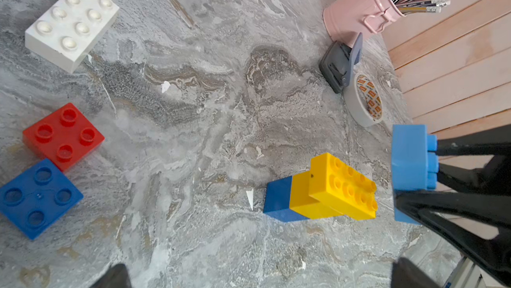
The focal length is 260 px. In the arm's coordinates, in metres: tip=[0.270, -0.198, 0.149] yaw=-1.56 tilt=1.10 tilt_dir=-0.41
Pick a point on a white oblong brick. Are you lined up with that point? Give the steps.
White oblong brick: pixel (72, 25)
Going straight down, the gripper lands at: (142, 271)
Offset right in the image ~ -0.087 m
Offset up in the image ~ 0.149 m
Image right, in the arm's axes = (cos(yaw), sin(yaw)) = (cos(-1.56), sin(-1.56)) = (0.011, -1.000)
Image up, in the arm's axes = (-sin(yaw), cos(yaw)) = (1.000, 0.011)
Move = offset right * image right + offset up * image up = -0.087 * (0.011, -1.000) + 0.149 * (1.000, 0.011) = (0.148, 0.089) m
Goal = tip + move = (0.270, -0.198) + (0.148, 0.089) = (0.418, -0.109) m
Length of the move = sqrt(0.148**2 + 0.089**2) = 0.173 m
Lined up (within 0.02 m)? 0.173 >= 0.02, so no
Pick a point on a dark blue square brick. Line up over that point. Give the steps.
Dark blue square brick: pixel (36, 198)
Going straight down, the gripper lands at: (142, 271)
Offset right in the image ~ -0.073 m
Offset up in the image ~ 0.035 m
Image right, in the arm's axes = (cos(yaw), sin(yaw)) = (cos(-1.56), sin(-1.56)) = (0.011, -1.000)
Image up, in the arm's axes = (-sin(yaw), cos(yaw)) = (1.000, 0.011)
Move = offset right * image right + offset up * image up = -0.073 * (0.011, -1.000) + 0.035 * (1.000, 0.011) = (0.034, 0.073) m
Goal = tip + move = (0.270, -0.198) + (0.034, 0.073) = (0.304, -0.125) m
Length of the move = sqrt(0.034**2 + 0.073**2) = 0.081 m
Lined up before moving (within 0.02 m)? 0.081 >= 0.02, so no
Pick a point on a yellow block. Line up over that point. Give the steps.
Yellow block: pixel (323, 192)
Going straight down, the gripper lands at: (142, 271)
Offset right in the image ~ 0.097 m
Offset up in the image ~ 0.049 m
Image right, in the arm's axes = (cos(yaw), sin(yaw)) = (cos(-1.56), sin(-1.56)) = (0.011, -1.000)
Image up, in the arm's axes = (-sin(yaw), cos(yaw)) = (1.000, 0.011)
Move = offset right * image right + offset up * image up = 0.097 * (0.011, -1.000) + 0.049 * (1.000, 0.011) = (0.050, -0.096) m
Goal = tip + move = (0.270, -0.198) + (0.050, -0.096) = (0.320, -0.294) m
Length of the move = sqrt(0.050**2 + (-0.096)**2) = 0.108 m
Lined up before moving (within 0.02 m)? 0.108 >= 0.02, so no
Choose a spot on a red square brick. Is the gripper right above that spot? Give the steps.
Red square brick: pixel (63, 137)
Going straight down, the gripper lands at: (142, 271)
Offset right in the image ~ -0.069 m
Offset up in the image ~ 0.072 m
Image right, in the arm's axes = (cos(yaw), sin(yaw)) = (cos(-1.56), sin(-1.56)) = (0.011, -1.000)
Image up, in the arm's axes = (-sin(yaw), cos(yaw)) = (1.000, 0.011)
Move = offset right * image right + offset up * image up = -0.069 * (0.011, -1.000) + 0.072 * (1.000, 0.011) = (0.071, 0.070) m
Goal = tip + move = (0.270, -0.198) + (0.071, 0.070) = (0.341, -0.128) m
Length of the move = sqrt(0.071**2 + 0.070**2) = 0.100 m
Lined up (within 0.02 m)? 0.100 >= 0.02, so no
